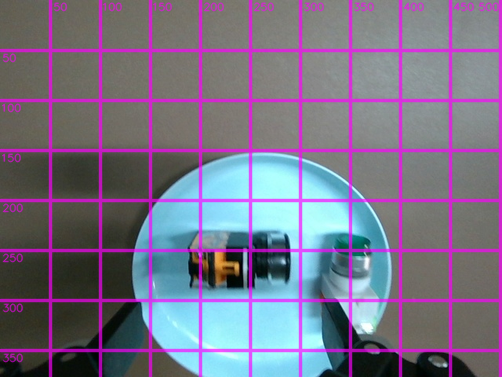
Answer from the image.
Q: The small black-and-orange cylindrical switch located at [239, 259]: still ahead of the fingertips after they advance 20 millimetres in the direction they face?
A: yep
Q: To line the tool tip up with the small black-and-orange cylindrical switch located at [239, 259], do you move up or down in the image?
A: up
